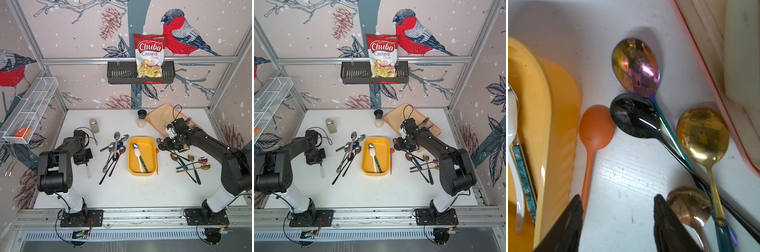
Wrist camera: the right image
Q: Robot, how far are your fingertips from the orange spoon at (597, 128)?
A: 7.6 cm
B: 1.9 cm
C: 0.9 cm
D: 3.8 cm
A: A: 7.6 cm
